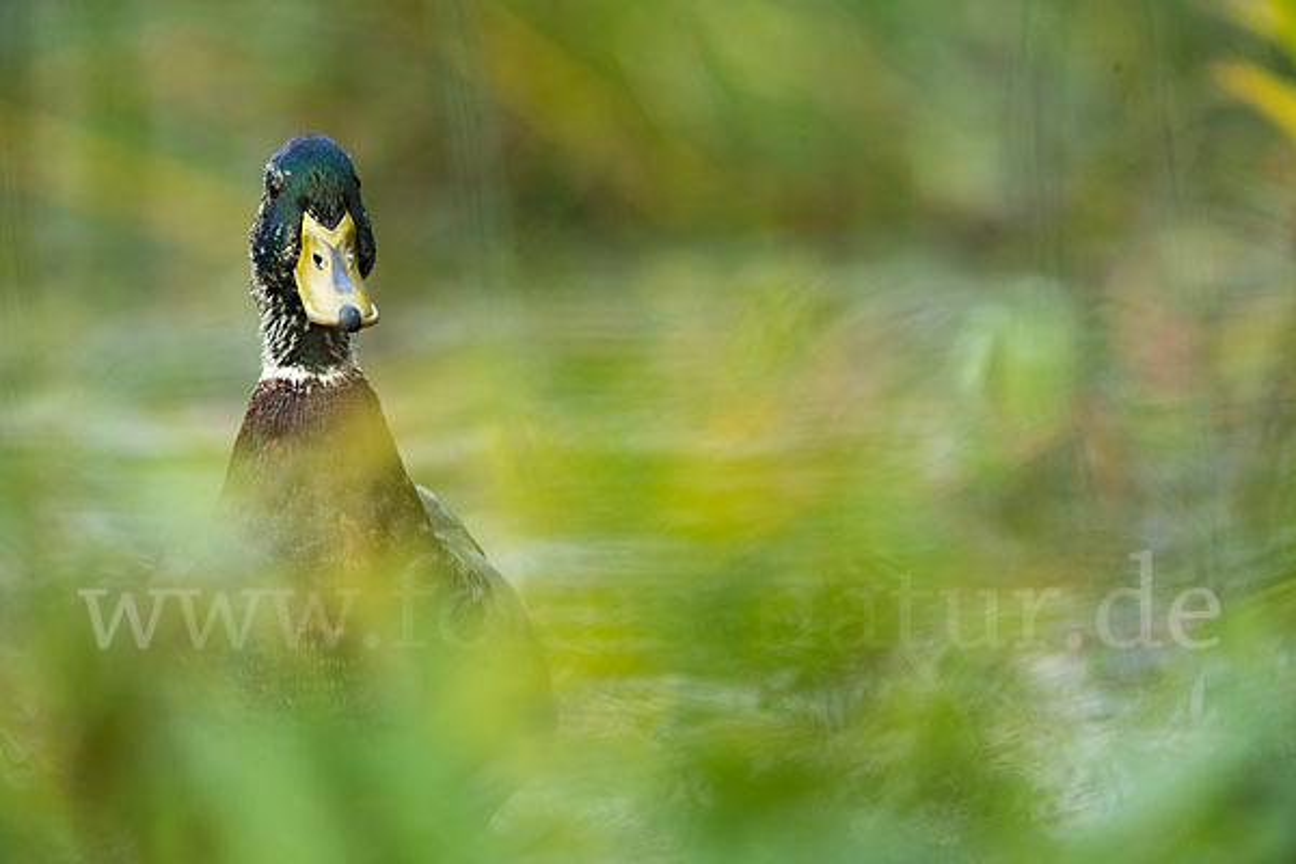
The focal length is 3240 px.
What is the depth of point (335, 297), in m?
1.274
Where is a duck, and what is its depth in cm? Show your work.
Location: (340, 424)
Edge pixels: (266, 165), (534, 713)
Size in pixels = √((534 − 266)² + (713 − 165)²) = 610 px
Actual size ≈ 24.0 cm
Depth = focal length × actual size ÷ size in pixels = 3240 × 24.0 ÷ 610 = 127.5 cm
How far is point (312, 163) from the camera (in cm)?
128.8
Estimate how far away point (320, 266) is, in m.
1.291
